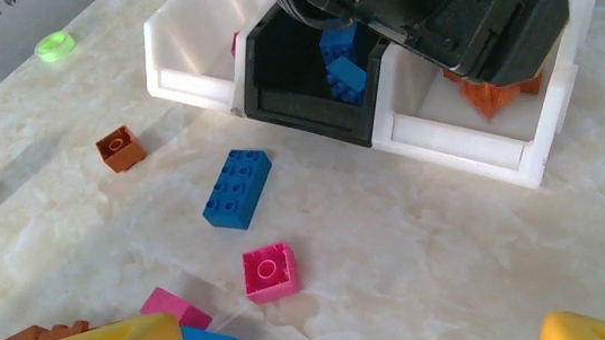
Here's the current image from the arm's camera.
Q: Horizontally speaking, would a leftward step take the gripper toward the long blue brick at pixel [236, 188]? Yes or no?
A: yes
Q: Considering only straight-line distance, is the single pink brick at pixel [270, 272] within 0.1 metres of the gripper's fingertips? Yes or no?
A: no
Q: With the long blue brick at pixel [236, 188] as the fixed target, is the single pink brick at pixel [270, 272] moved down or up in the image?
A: up
